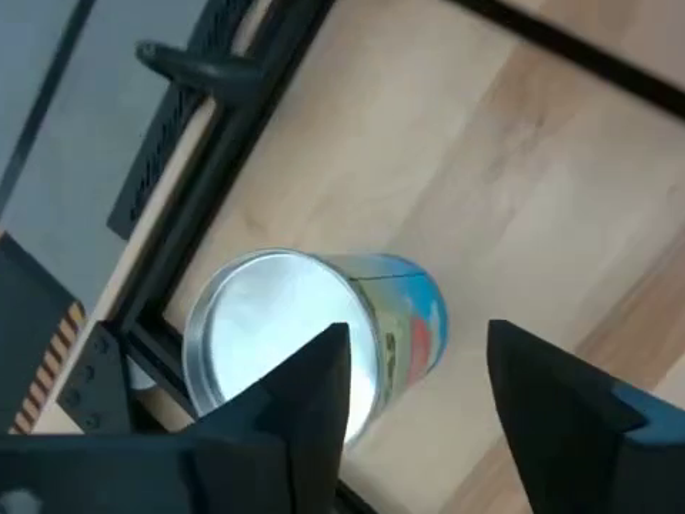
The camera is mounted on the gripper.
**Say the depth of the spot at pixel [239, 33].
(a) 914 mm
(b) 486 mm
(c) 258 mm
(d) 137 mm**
c

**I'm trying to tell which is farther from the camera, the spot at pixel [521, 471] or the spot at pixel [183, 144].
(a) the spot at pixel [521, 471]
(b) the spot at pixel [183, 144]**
b

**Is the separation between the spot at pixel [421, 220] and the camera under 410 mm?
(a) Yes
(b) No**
a

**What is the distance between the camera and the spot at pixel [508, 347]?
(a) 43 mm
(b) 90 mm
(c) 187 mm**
b

